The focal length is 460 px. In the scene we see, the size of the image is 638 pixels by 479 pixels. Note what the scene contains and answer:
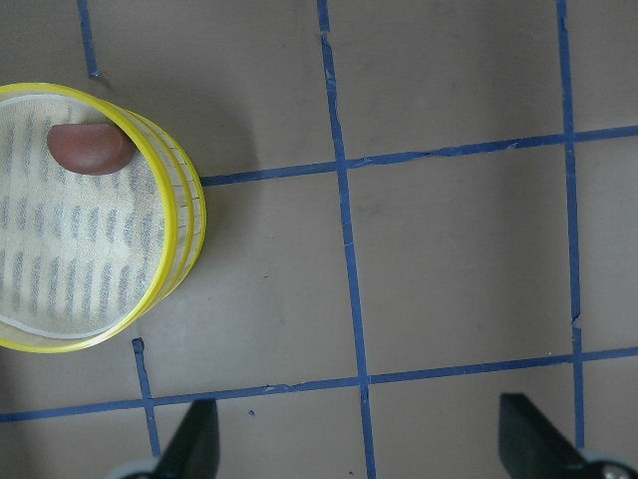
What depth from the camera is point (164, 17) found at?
47.0cm

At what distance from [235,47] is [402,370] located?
38.7 centimetres

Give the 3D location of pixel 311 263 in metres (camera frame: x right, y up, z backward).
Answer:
(-0.010, -0.026, -0.502)

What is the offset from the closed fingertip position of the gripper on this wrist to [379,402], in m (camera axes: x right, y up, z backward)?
(0.054, -0.126, -0.362)

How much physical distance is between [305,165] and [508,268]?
9.59 inches

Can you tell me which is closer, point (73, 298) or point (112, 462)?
point (73, 298)

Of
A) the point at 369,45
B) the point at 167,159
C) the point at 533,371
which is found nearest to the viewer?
the point at 167,159

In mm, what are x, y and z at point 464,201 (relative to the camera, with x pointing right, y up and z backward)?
(150, 40, -486)

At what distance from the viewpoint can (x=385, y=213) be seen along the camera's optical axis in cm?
49.1

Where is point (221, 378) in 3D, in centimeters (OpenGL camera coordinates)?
(-11.2, -15.7, -52.2)

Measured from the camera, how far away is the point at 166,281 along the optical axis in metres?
0.406

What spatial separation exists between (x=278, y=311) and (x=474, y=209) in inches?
9.31

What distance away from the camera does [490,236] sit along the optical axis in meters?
0.491

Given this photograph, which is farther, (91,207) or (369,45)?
(369,45)

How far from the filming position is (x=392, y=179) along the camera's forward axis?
0.486m

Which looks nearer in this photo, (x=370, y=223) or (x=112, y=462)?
(x=370, y=223)

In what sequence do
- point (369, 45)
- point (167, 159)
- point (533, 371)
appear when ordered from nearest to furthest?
point (167, 159), point (369, 45), point (533, 371)

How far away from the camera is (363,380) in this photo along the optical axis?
51.9cm

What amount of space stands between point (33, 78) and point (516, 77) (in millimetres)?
498

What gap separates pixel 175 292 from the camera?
1.673ft

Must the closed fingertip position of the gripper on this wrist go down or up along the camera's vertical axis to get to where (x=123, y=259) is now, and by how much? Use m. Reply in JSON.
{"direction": "up", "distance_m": 0.039}

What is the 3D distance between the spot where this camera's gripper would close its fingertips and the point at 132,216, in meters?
0.318

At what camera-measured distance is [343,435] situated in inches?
20.81

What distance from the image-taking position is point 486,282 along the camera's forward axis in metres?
0.499

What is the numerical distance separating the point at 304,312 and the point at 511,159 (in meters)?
0.272

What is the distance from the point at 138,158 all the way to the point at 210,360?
0.785 feet

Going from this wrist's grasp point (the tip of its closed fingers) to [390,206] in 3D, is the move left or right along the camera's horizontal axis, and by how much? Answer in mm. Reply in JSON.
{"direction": "right", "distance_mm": 61}
